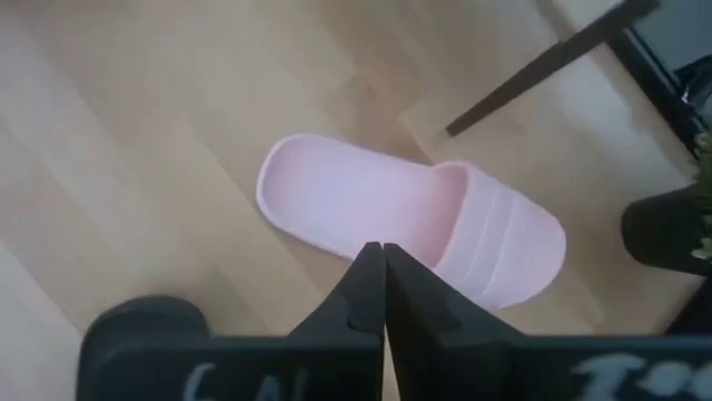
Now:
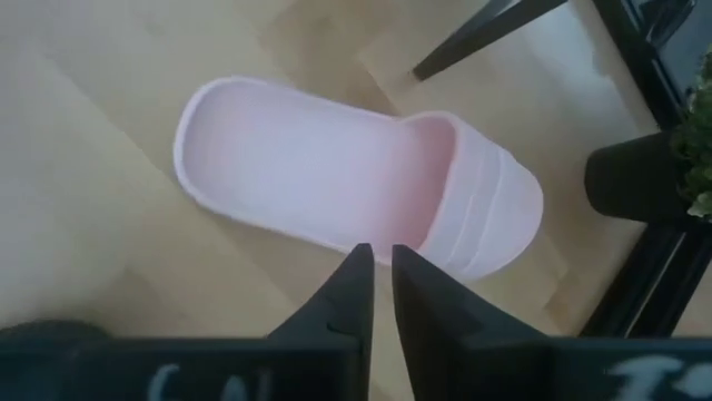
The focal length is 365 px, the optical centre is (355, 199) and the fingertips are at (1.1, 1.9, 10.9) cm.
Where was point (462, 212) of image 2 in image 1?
[477, 242]
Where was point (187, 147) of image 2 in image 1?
[267, 183]
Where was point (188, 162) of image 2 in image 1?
[267, 194]
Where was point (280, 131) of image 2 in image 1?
[334, 174]
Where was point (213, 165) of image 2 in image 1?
[284, 196]
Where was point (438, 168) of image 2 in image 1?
[455, 205]
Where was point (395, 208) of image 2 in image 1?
[421, 237]
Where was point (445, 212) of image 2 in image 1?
[461, 240]
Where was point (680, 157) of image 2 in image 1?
[701, 207]
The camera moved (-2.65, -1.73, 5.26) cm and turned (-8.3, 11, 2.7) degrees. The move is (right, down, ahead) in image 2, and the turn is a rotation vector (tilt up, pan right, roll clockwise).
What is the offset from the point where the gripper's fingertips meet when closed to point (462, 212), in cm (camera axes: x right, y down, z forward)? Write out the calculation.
Same point in image 1: (477, 242)
Lens distortion: small
Without the rotation = (477, 242) rotated by (8.3, -11, -2.7) degrees = (403, 184)
Shift in x = 403 - 462 = -59 px
Pixels from centre = 403 - 355 = 48 px
Depth = (focal length * move right - pixels from centre * move ahead) / shift = (365 * (-2.65) - 48 * 5.26) / (-59) = (-967.25 - 252.48) / (-59) = -1219.73 / (-59) = 20.7 cm
Right of the camera = (x - centre x) * depth / focal length = (462 - 355) * 20.7 / 365 = 6.1 cm
Down from the camera = (y - centre y) * depth / focal length = (212 - 199) * 20.7 / 365 = 0.7 cm
From the fingertips = (right, down, depth) - fingertips = (6.1, 0.7, 20.7) - (1.1, 1.9, 10.9) = (5.0, -1.2, 9.8) cm
Would closing now pinch that exact spot? no
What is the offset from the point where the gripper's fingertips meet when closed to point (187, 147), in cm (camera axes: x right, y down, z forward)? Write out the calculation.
Same point in image 1: (267, 183)
Lens distortion: small
Without the rotation = (267, 183) rotated by (8.3, -11, -2.7) degrees = (184, 132)
Shift in y = 132 - 147 = -15 px
Pixels from centre = 132 - 199 = -67 px
Depth = (focal length * move down - pixels from centre * move ahead) / shift = (365 * (-1.73) - (-67) * 5.26) / (-15) = (-631.45 - (-352.42)) / (-15) = -279.03 / (-15) = 18.6 cm
Right of the camera = (x - centre x) * depth / focal length = (187 - 355) * 18.6 / 365 = -8.6 cm
Down from the camera = (y - centre y) * depth / focal length = (147 - 199) * 18.6 / 365 = -2.6 cm
From the fingertips = (right, down, depth) - fingertips = (-8.6, -2.6, 18.6) - (1.1, 1.9, 10.9) = (-9.7, -4.5, 7.7) cm
Would closing now pinch that exact spot? no
